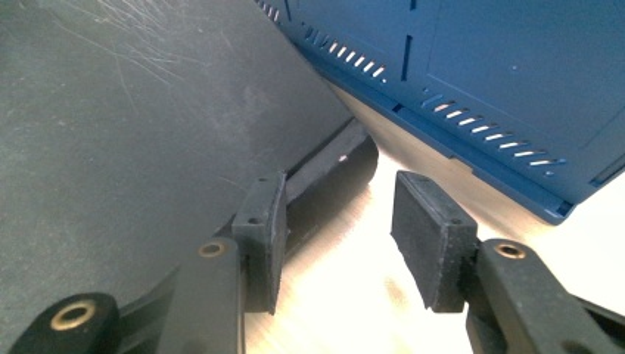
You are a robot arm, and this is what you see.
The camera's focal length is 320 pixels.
### Measure how much further back the point at [120, 53] is relative to the black cover at [133, 133]. Roughly is fine.
32 millimetres.

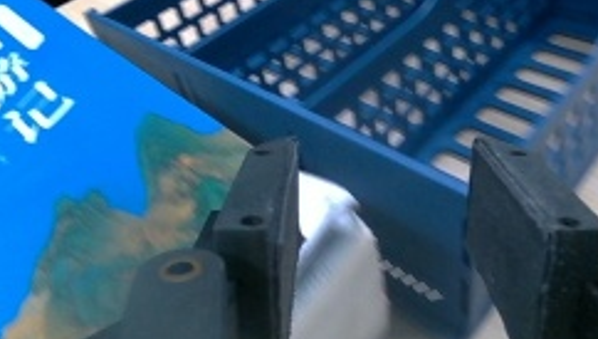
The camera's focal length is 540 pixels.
### Measure how much further back the point at [122, 176] is relative to the point at [263, 268]. Roughly is fine.
114 millimetres.

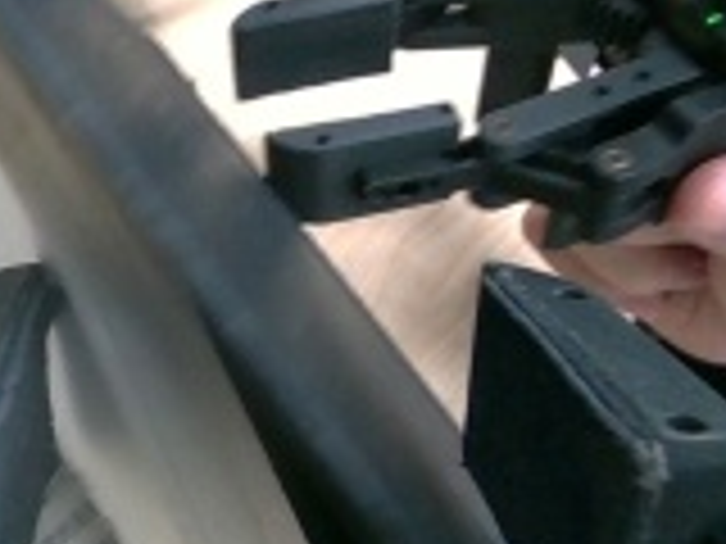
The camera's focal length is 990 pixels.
### Measure how much further back the point at [555, 97] is relative to the point at [505, 478]. Roughly is fine.
118 millimetres.

